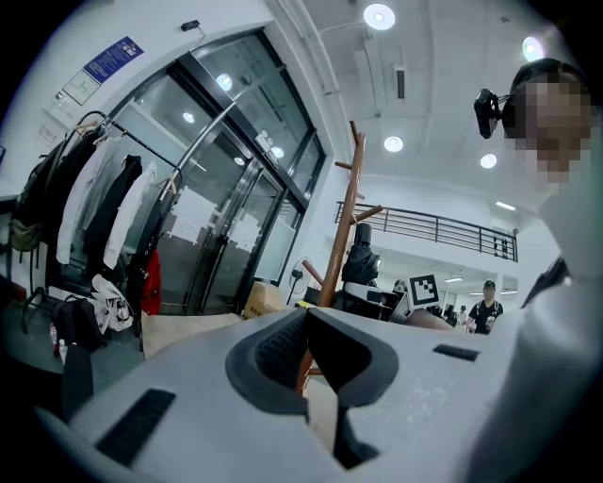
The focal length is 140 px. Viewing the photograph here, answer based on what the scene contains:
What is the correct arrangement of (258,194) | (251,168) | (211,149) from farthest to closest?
1. (258,194)
2. (251,168)
3. (211,149)

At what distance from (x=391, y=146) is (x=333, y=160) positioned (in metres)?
1.632

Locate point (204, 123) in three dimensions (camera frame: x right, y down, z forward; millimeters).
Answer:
(-1117, -1318, 1146)

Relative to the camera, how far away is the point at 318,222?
3.422 m

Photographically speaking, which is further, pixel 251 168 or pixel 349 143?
pixel 349 143

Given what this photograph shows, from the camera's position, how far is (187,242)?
134.5 cm

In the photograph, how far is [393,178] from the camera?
3.958 metres

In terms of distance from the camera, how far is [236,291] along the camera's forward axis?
211.5 cm

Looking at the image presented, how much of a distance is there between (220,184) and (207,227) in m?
0.557

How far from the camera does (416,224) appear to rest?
10.744 ft

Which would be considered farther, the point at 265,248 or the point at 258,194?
the point at 265,248

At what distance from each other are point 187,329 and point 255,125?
287.2 cm

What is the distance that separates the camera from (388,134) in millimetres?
3178

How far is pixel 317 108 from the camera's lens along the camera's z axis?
2.434m

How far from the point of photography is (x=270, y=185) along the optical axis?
2.297m

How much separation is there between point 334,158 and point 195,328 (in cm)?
455.9

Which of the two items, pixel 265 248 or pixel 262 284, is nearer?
pixel 262 284

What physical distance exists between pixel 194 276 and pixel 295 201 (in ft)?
7.608

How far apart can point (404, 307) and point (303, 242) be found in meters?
2.838

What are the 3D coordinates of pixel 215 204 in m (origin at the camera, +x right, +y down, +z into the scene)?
(-1.082, -0.429, 1.558)

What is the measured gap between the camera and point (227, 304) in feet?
6.495

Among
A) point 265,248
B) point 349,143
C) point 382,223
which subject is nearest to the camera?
point 265,248

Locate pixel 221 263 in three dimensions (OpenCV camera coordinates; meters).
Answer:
(-1.128, 0.341, 1.796)
